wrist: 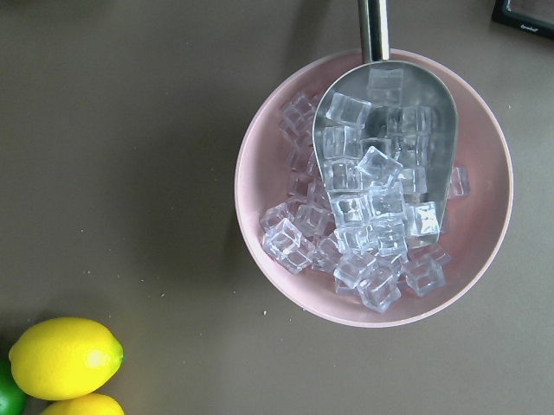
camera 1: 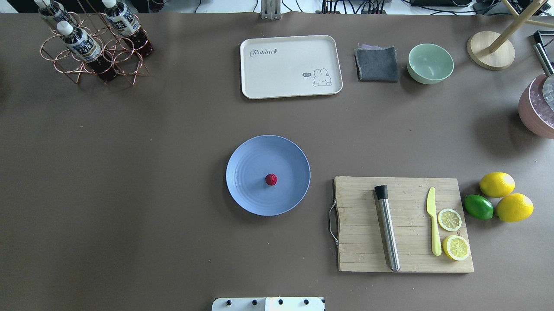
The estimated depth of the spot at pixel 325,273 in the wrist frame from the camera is 13.1 in.
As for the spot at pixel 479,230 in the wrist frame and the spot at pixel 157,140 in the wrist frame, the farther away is the spot at pixel 157,140 in the wrist frame.
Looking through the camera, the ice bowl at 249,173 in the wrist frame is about 12.0 in away.
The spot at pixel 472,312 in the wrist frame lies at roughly 15.1 in from the camera.
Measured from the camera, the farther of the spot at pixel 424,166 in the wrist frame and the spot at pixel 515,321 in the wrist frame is the spot at pixel 515,321 in the wrist frame.
